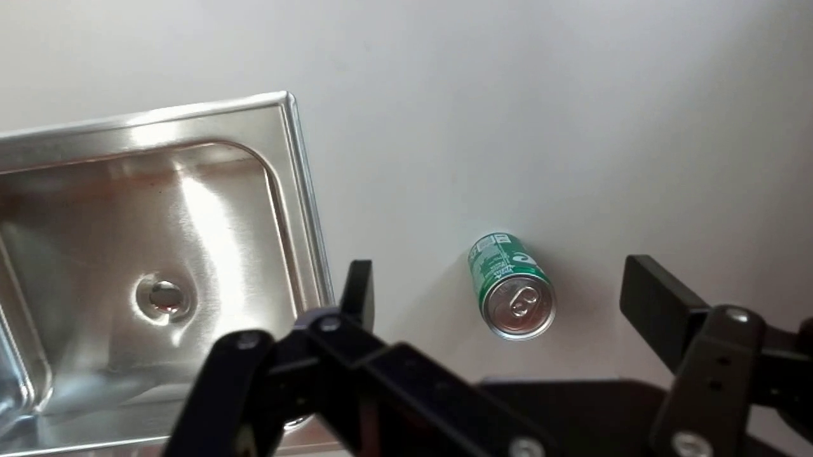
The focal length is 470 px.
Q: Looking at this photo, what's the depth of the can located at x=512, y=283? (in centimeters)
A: about 34.0 cm
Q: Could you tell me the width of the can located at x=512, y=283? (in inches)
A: about 2.1 in
